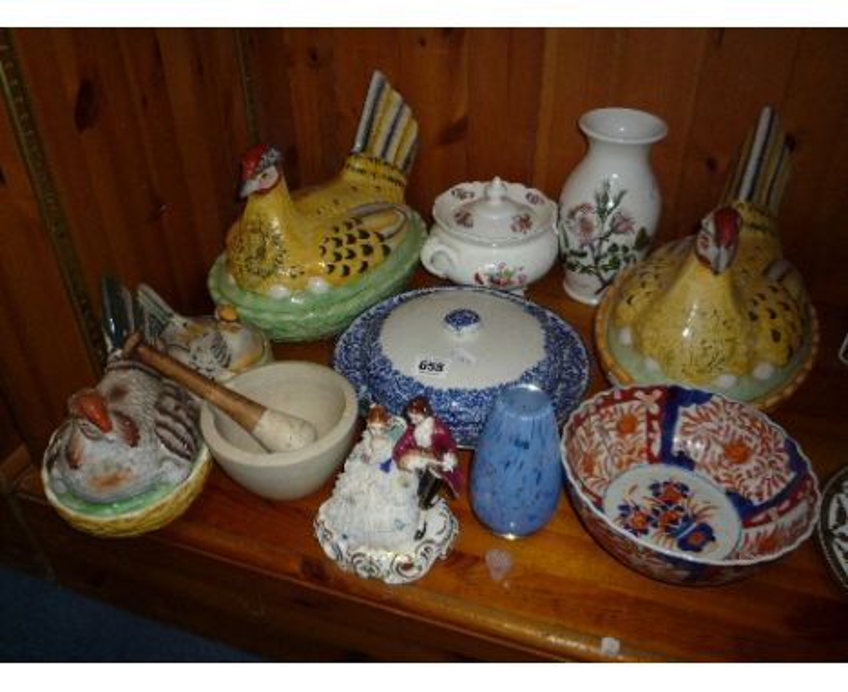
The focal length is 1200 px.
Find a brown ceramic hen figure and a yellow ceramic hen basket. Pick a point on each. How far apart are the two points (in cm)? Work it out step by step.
Brown ceramic hen figure: at (722, 287), depth: about 104.1 cm
Yellow ceramic hen basket: at (754, 401), depth: about 107.4 cm
Gap in the image plane: about 10.7 cm
Depth gap = 107.4 - 104.1 = 3.3 cm
Total distance = sqrt(gap in the image plane^2 + depth gap^2) = sqrt(10.7^2 + 3.3^2) = 11.2 cm
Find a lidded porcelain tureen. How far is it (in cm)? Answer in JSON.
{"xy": [461, 354], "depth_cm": 105.6}
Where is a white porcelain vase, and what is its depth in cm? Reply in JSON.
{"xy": [609, 200], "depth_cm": 117.7}
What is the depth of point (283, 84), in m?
1.31
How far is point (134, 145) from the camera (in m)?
1.10
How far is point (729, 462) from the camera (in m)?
1.07
